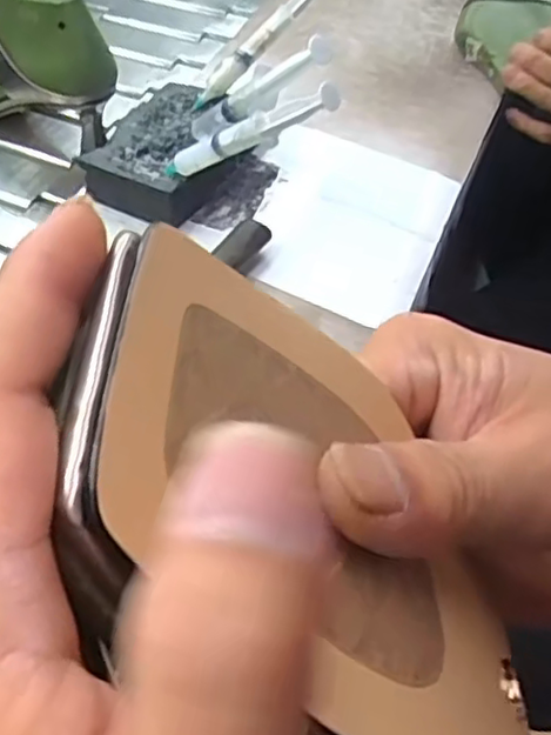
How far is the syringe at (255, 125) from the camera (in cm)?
46.3
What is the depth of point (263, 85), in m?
0.46
